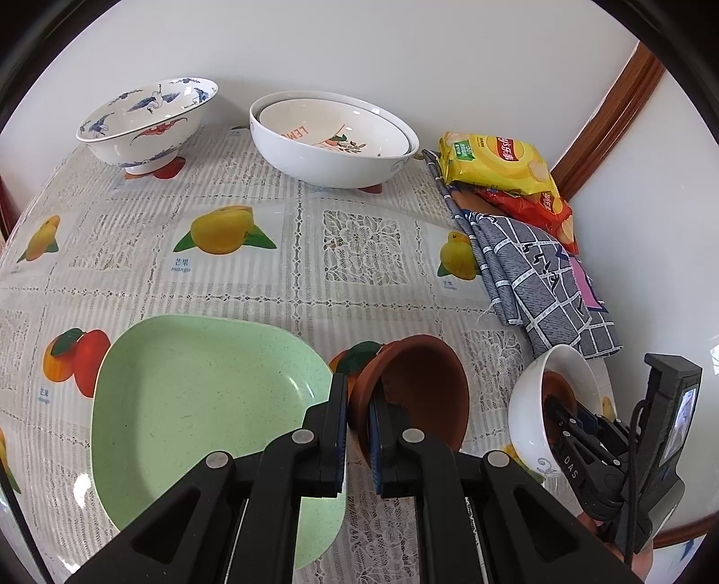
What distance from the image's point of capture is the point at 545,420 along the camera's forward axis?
196 millimetres

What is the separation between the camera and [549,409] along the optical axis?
7.81 inches

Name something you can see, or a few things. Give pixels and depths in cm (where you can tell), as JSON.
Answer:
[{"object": "fruit-print tablecloth", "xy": [360, 247], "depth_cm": 25.3}, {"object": "brown clay bowl", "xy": [423, 391], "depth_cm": 12.7}, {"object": "green plate", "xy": [189, 413], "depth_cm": 13.4}, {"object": "blue-patterned bowl", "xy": [144, 121]}]

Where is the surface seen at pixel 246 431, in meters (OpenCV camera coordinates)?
(-0.064, 0.070, 0.143)

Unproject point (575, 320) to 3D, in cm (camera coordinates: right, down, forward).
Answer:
(28.9, 1.1, 27.8)

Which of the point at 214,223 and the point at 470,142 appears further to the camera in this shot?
the point at 470,142

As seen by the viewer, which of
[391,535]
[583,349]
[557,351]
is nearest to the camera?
[391,535]

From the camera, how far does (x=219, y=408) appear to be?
143 millimetres

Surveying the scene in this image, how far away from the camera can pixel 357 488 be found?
0.157m

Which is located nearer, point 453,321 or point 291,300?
point 291,300

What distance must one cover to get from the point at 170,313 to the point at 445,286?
24.6 cm

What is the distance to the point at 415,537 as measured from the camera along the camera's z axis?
0.475ft

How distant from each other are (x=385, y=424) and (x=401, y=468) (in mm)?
16

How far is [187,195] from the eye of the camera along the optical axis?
22.5 cm

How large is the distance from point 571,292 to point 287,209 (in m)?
0.378

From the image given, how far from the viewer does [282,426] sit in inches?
5.95

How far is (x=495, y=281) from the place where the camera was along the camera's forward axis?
0.874ft

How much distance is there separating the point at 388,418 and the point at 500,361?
8.11 inches
